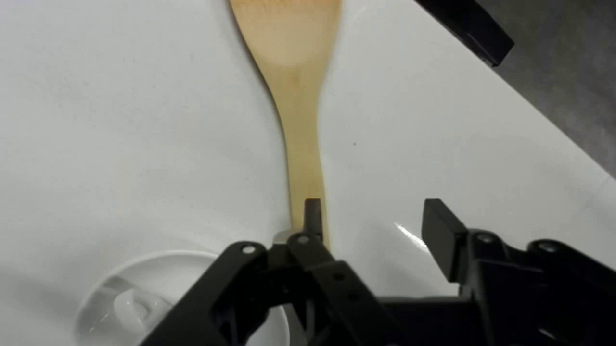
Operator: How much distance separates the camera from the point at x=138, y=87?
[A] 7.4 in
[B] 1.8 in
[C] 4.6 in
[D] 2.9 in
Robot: A
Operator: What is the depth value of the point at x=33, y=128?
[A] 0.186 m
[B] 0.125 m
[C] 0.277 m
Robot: A
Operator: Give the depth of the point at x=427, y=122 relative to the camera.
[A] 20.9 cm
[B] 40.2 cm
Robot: A
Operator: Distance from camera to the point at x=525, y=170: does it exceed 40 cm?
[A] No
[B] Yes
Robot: A
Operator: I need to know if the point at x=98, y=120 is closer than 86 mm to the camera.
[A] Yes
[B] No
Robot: B
